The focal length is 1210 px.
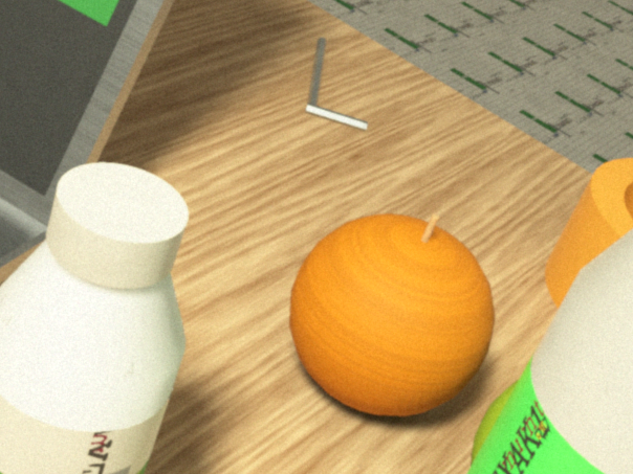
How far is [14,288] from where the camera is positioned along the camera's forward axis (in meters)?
0.279

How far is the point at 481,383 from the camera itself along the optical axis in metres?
0.463

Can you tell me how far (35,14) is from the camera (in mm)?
434

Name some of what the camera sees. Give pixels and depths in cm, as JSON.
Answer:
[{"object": "hex key", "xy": [315, 92], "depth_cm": 60.5}, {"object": "bottle", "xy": [73, 374], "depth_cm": 27.1}]

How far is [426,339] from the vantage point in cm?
38.9

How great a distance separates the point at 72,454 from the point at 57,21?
0.199m

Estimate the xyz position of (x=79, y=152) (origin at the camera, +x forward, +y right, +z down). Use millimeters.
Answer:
(432, -85, -30)

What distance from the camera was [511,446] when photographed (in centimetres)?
27.9

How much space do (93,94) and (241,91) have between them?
16.9 cm

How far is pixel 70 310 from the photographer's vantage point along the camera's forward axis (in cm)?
26.9

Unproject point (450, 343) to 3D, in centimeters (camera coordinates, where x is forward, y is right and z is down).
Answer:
(39.3, 4.3, 3.5)

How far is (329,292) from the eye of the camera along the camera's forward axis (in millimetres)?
396

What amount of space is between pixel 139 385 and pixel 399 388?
137mm

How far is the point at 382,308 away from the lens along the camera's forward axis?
388mm
